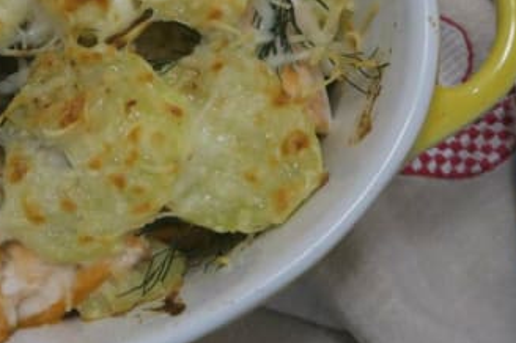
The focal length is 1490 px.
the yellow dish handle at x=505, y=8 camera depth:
316mm.
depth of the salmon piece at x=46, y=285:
329mm.
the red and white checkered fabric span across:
30mm.
